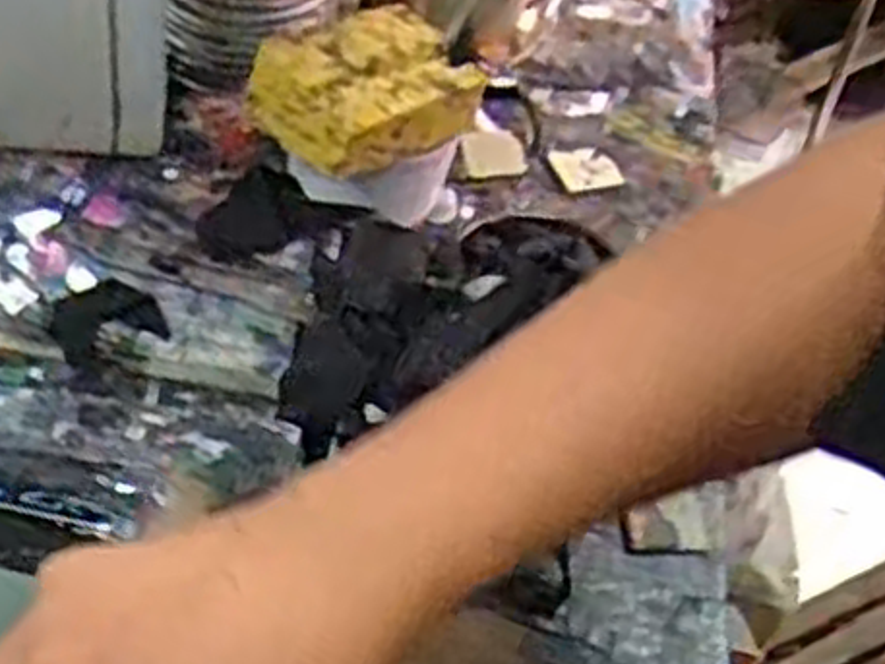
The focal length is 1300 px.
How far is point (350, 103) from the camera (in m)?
0.602
